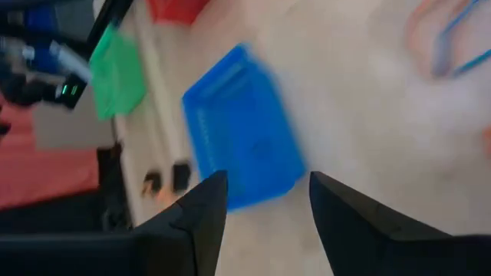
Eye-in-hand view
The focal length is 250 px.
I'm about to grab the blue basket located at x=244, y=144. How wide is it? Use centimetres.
The breadth of the blue basket located at x=244, y=144 is about 11.2 centimetres.
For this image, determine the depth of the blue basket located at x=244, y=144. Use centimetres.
The distance between the lens and the blue basket located at x=244, y=144 is 31.6 centimetres.
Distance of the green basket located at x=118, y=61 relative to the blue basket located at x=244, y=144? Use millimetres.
The blue basket located at x=244, y=144 and the green basket located at x=118, y=61 are 310 millimetres apart.
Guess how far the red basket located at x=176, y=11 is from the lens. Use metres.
Along the camera's viewing axis, the red basket located at x=176, y=11 is 0.353 metres out.
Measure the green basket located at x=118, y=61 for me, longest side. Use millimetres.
Taking its longest dimension, the green basket located at x=118, y=61 measures about 171 millimetres.
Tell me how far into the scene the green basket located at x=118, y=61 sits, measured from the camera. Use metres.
The green basket located at x=118, y=61 has a depth from the camera of 0.455 metres.
